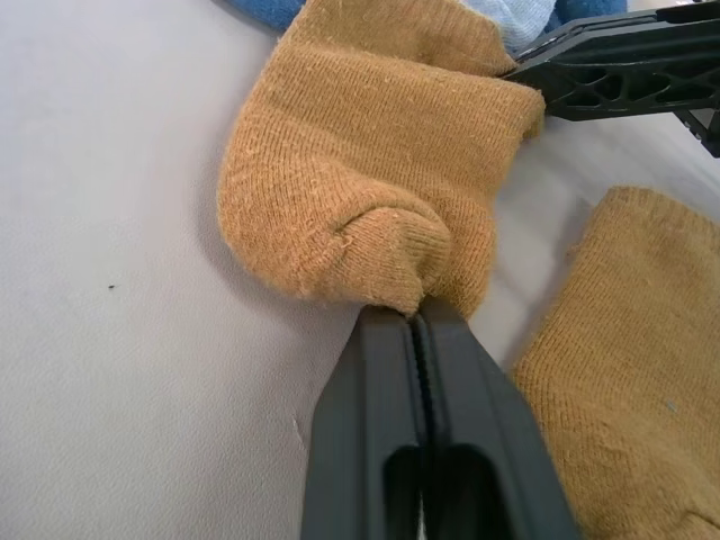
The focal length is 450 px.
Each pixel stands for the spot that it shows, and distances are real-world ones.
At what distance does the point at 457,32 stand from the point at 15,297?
14.2 centimetres

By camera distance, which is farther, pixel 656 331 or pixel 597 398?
pixel 656 331

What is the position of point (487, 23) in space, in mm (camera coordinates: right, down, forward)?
(42, -83, 146)

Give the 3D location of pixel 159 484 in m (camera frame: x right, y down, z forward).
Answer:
(-0.033, 0.035, 0.072)

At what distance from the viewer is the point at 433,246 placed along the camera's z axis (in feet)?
0.286

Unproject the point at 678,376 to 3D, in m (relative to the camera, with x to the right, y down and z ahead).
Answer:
(0.080, 0.027, 0.111)

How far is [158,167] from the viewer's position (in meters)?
0.103

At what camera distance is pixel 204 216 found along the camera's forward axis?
9.9cm

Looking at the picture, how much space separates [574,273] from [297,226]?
0.279ft

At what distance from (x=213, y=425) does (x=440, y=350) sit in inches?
1.71

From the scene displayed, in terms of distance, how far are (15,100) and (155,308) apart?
62mm

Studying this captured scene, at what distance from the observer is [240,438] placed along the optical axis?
0.080 m

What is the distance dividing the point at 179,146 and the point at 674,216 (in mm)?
158

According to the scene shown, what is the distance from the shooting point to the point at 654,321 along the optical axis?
0.120m

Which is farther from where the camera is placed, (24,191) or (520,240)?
(520,240)

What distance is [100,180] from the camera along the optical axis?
97mm

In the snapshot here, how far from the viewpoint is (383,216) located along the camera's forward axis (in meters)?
0.082

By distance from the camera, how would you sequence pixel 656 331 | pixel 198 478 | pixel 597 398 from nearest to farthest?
pixel 198 478 → pixel 597 398 → pixel 656 331

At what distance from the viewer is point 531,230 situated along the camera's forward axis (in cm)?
13.9

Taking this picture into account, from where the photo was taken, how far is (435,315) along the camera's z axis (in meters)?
0.078

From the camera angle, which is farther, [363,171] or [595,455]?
[363,171]

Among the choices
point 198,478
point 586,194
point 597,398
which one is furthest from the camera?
point 586,194

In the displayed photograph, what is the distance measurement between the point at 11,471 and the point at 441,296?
8.0cm
